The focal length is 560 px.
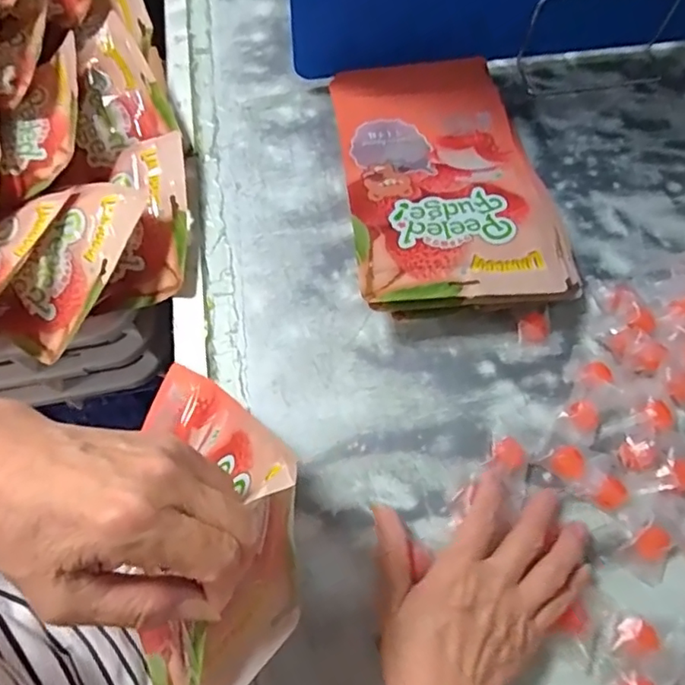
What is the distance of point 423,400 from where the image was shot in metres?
0.423

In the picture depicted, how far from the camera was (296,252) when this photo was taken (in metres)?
0.478

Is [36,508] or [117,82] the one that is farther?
[117,82]

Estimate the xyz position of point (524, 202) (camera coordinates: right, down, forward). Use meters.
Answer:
(0.148, -0.114, 0.451)

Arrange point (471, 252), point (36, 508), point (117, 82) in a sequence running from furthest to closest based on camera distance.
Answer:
1. point (117, 82)
2. point (471, 252)
3. point (36, 508)

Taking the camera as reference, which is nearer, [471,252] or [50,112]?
[471,252]

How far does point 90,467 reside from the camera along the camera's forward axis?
222 mm

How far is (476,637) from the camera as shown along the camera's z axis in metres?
0.313

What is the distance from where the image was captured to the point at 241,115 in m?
0.547

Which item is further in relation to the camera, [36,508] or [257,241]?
[257,241]

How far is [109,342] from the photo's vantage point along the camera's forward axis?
0.534 metres

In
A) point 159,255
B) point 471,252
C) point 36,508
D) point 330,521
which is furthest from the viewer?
point 159,255

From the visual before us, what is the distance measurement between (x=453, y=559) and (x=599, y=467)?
0.136m

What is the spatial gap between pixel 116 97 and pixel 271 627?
498 mm

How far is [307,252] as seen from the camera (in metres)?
0.478

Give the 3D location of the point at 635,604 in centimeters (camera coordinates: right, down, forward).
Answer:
(19.5, 17.4, 36.9)

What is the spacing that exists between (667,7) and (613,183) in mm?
195

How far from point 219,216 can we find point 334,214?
102mm

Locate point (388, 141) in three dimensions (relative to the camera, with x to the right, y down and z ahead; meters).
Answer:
(0.042, -0.183, 0.506)

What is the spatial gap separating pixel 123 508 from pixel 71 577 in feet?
0.125

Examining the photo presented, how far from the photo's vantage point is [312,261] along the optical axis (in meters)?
0.474

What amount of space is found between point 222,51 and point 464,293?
1.273 ft

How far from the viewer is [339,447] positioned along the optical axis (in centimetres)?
40.5
